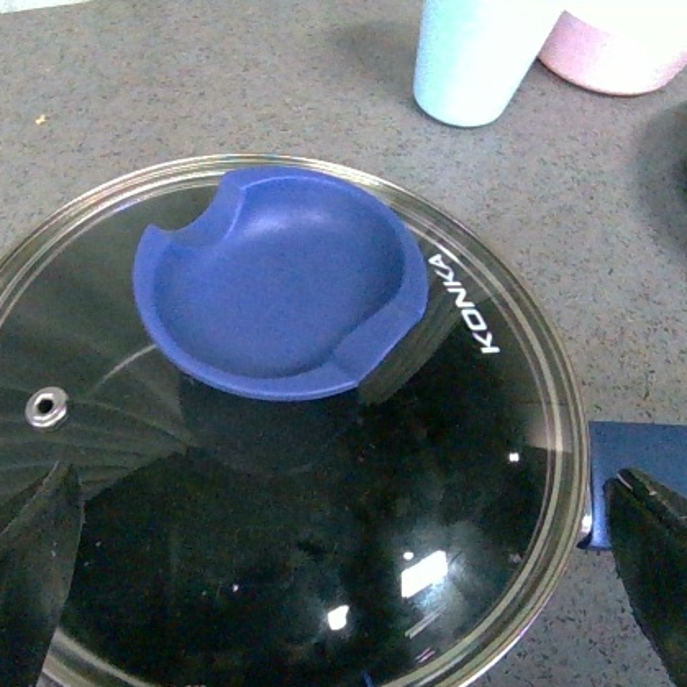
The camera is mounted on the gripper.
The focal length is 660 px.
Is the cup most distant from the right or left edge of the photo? left
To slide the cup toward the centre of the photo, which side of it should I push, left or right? right
